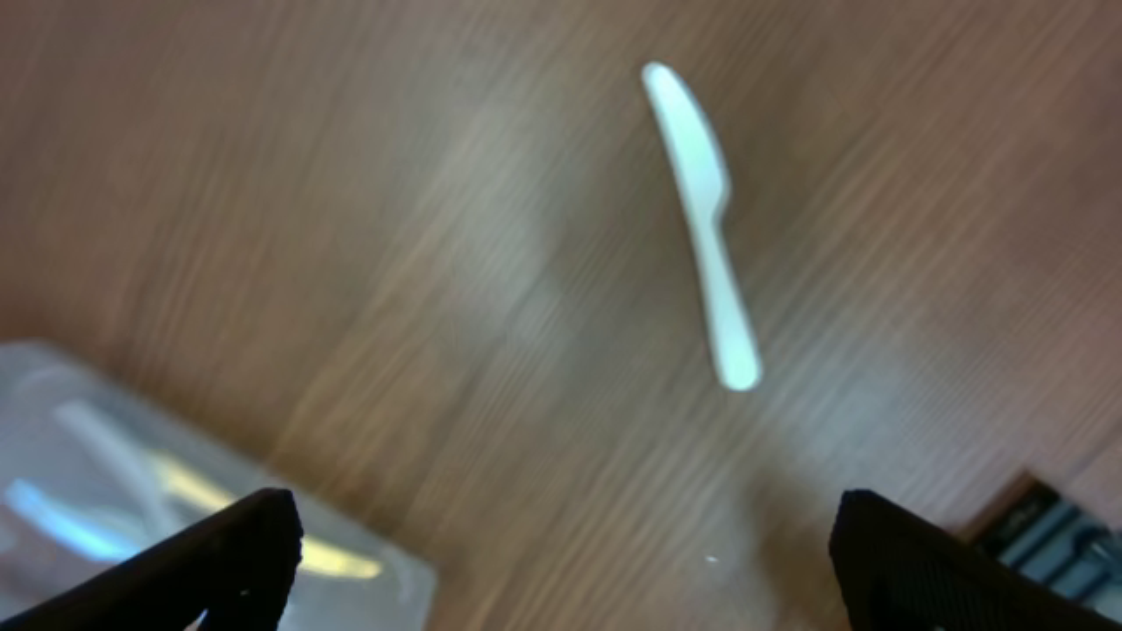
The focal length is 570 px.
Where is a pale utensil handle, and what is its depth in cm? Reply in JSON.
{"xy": [730, 330], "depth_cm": 31.1}
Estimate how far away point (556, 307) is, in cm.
31.6
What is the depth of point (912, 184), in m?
0.287
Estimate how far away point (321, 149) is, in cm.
30.6
